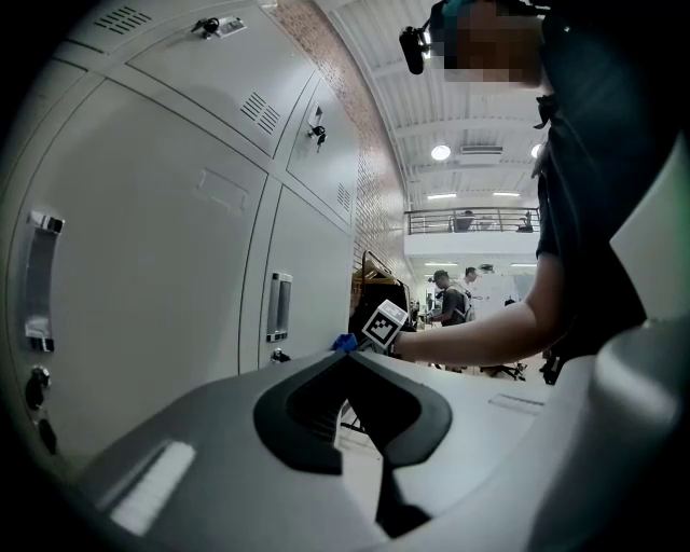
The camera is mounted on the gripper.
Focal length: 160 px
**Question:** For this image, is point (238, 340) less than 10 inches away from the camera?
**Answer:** yep

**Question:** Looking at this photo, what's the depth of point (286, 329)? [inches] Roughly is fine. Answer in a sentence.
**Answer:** The estimated depth of point (286, 329) from the camera is 10 inches.

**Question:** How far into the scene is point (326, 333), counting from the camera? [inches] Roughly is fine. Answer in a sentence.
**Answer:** From the viewpoint of this photo, point (326, 333) is 14 inches away.

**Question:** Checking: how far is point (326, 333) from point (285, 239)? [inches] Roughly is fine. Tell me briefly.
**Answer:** Straight-line distance, point (326, 333) to point (285, 239): 9 inches.

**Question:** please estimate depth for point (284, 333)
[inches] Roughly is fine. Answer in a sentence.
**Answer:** The distance from the camera to point (284, 333) comes out to 10 inches.

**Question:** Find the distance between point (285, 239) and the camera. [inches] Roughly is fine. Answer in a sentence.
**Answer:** The depth of point (285, 239) is 10 inches.

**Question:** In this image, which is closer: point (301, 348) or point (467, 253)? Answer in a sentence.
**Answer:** Between point (301, 348) and point (467, 253), the lens is nearest to point (301, 348).

